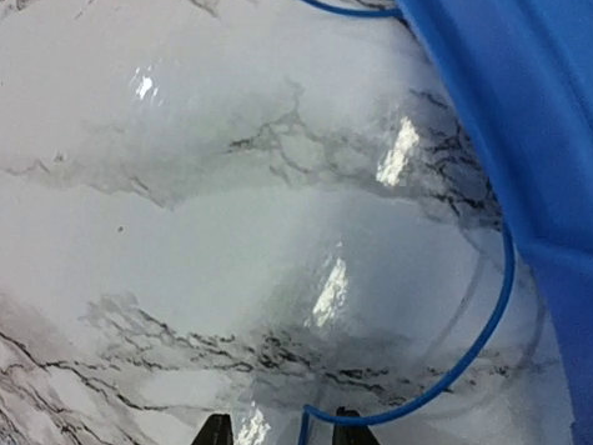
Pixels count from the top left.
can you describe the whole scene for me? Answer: it's a close view of a shiny white surface with dark marble-style veins and a few bright light reflections. something smooth and coloured fills the right side, with a thin curved cord or cable lying by it. two dark tips, probably the gripper's, poke in at the bottom edge.
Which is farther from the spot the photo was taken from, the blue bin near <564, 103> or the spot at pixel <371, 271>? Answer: the spot at pixel <371, 271>
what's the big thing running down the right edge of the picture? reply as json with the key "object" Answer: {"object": "smooth blue thing, maybe a bin or tray"}
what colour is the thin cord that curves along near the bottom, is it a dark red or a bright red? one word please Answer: blue
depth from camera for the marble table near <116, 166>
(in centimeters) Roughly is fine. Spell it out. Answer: twelve centimetres
